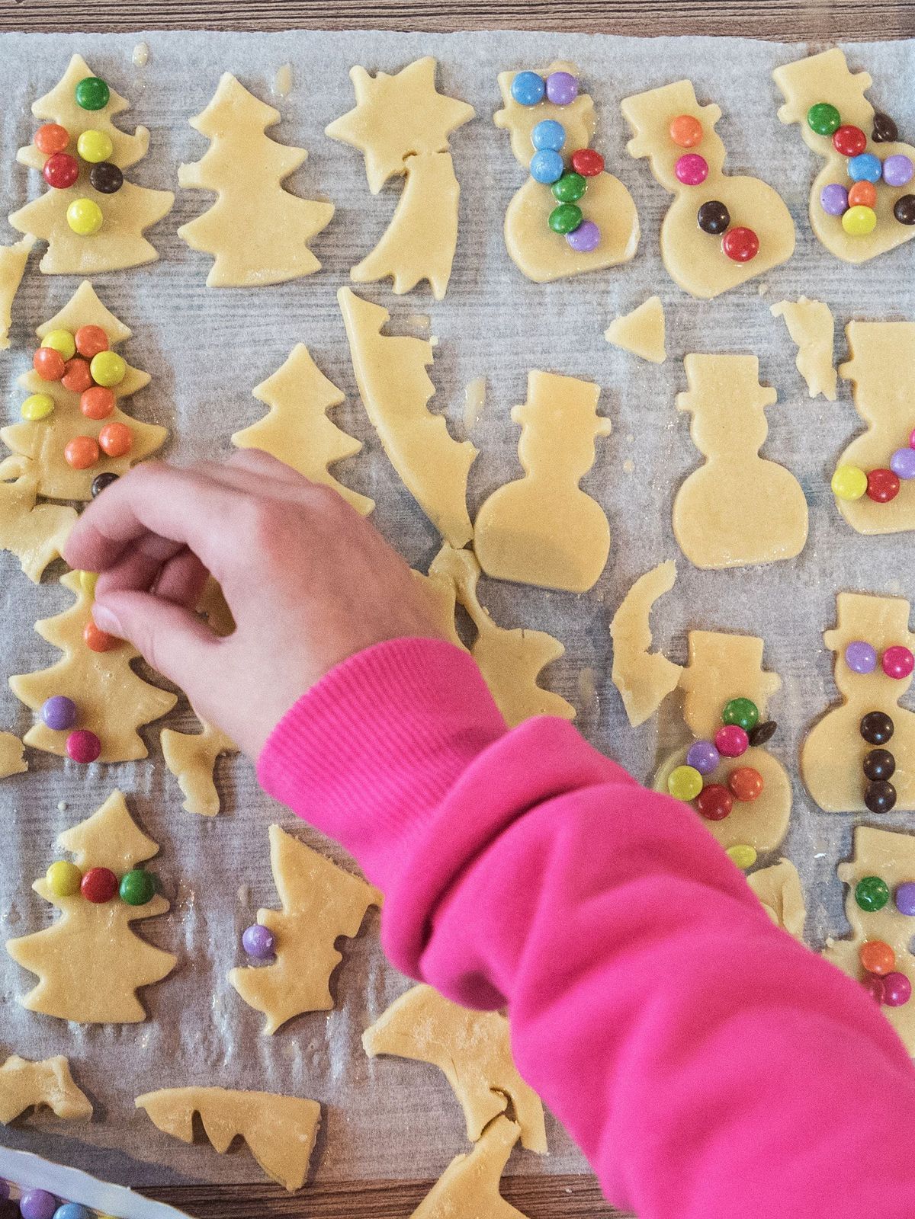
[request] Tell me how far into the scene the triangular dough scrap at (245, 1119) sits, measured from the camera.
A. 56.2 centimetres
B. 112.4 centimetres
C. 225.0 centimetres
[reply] A. 56.2 centimetres
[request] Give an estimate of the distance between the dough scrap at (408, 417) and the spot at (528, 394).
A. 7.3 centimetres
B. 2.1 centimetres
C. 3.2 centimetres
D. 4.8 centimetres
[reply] D. 4.8 centimetres
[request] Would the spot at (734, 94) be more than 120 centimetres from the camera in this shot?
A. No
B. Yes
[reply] A. No
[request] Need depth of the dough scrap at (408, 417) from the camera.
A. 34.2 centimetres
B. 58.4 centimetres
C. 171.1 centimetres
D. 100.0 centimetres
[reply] B. 58.4 centimetres
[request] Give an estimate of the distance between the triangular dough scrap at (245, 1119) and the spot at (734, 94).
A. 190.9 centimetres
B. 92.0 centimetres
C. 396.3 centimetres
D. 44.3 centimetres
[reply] D. 44.3 centimetres
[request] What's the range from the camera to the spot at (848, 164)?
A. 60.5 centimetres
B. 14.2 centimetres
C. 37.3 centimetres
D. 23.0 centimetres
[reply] A. 60.5 centimetres
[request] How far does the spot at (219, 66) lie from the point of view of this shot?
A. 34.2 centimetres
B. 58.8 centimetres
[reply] B. 58.8 centimetres
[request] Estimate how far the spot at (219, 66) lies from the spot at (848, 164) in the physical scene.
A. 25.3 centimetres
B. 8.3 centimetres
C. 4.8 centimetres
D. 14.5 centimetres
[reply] A. 25.3 centimetres
